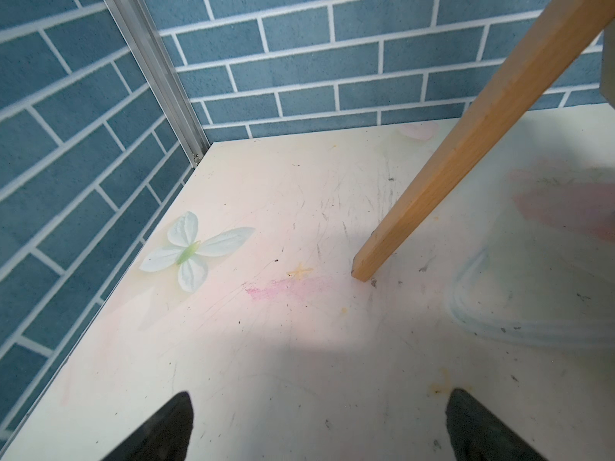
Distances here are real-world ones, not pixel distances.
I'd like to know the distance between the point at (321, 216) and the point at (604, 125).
13.6in

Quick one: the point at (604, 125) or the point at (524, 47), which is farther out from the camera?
The point at (604, 125)

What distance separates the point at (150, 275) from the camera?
10.3in

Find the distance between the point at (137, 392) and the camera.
7.3in

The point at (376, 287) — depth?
7.8in

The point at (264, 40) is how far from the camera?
14.4in

